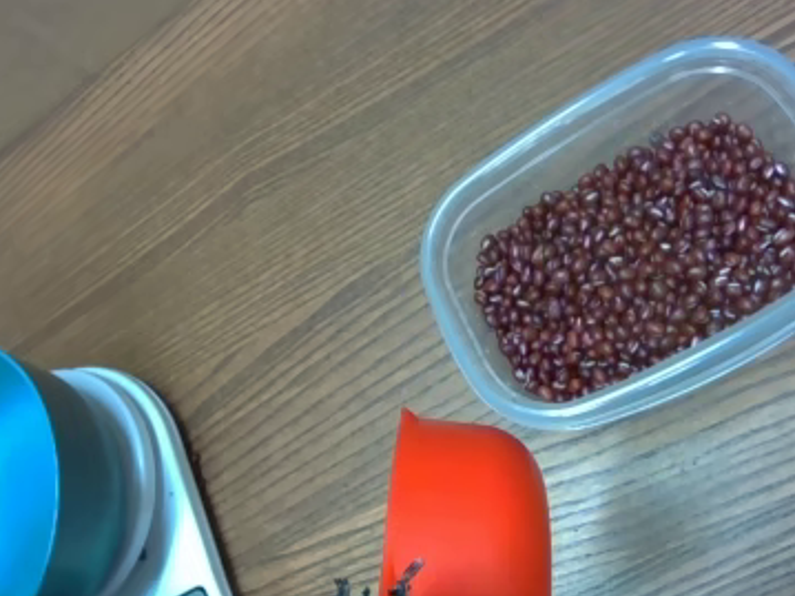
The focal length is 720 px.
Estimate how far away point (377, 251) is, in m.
0.395
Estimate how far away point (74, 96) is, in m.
0.522
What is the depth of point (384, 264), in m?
0.393
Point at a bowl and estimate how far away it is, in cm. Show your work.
Location: (707, 76)
Opposite edges: (566, 104), (730, 370)
Size in the image = sqrt((730 - 566)^2 + (370 - 104)^2) = 312 px
Real size ≈ 12.1 cm
Distance from the camera = focal length * real size / size in the image = 720 * 12.1 / 312 = 27.9 cm
